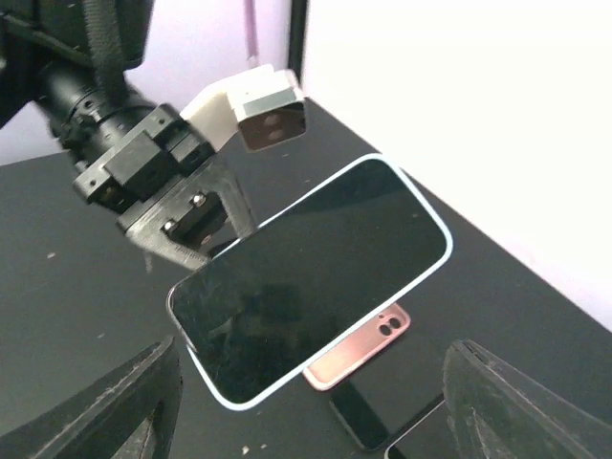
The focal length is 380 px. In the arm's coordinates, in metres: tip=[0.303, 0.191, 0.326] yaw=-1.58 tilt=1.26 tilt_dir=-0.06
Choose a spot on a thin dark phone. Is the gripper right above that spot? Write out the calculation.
Thin dark phone: pixel (396, 389)
Where the gripper would land: below the picture
Error right in the picture: about 0.135 m
Error up in the picture: about 0.129 m
Picture right, in the arm's axes = (cos(yaw), sin(yaw)) = (cos(-1.58), sin(-1.58)) = (-0.009, -1.000)
Picture up, in the arm's axes = (-sin(yaw), cos(yaw)) = (1.000, -0.009)
Move = error right * picture right + error up * picture up = 0.135 * (-0.009, -1.000) + 0.129 * (1.000, -0.009) = (0.128, -0.136) m
Goal = tip + move = (0.303, 0.191) + (0.128, -0.136) = (0.431, 0.055) m
Distance to move = sqrt(0.128^2 + (-0.136)^2) = 0.187 m
Lined up (within 0.02 m)? 0.187 >= 0.02, so no
